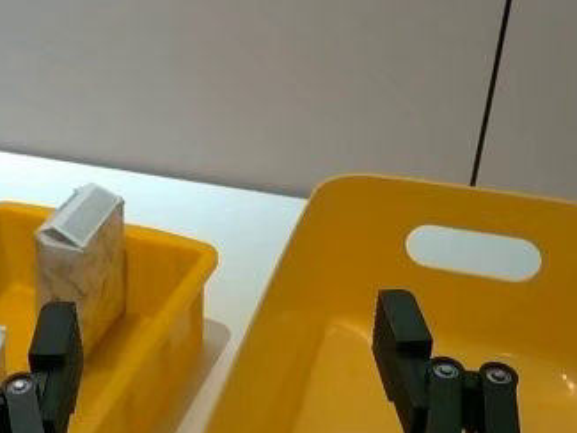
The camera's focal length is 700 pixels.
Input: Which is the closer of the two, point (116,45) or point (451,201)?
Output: Point (451,201).
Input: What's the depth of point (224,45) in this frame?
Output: Approx. 61.6 cm.
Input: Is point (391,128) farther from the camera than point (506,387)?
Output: Yes.
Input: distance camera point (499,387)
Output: Approx. 15.8 cm.
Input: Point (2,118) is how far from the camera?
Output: Approx. 71.0 cm.
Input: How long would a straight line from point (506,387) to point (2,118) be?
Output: Approx. 66.9 cm.
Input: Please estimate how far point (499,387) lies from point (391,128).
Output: Approx. 48.3 cm.
